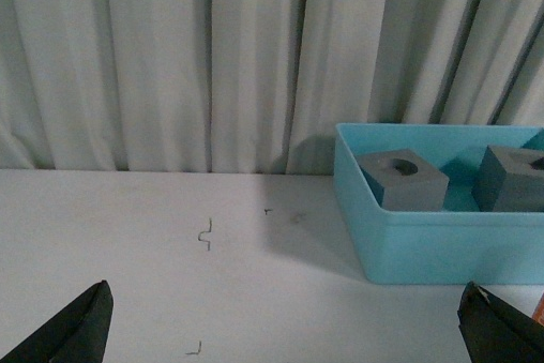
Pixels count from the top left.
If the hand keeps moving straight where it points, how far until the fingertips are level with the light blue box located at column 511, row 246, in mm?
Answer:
Approx. 281 mm
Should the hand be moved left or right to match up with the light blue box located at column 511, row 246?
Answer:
Right
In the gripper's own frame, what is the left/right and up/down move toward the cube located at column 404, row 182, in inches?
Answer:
7.3 in right, then 6.5 in down
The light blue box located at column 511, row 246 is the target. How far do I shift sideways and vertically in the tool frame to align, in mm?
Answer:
277 mm right, then 198 mm down
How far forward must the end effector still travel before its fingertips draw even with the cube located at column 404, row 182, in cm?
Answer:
Approx. 36.1 cm
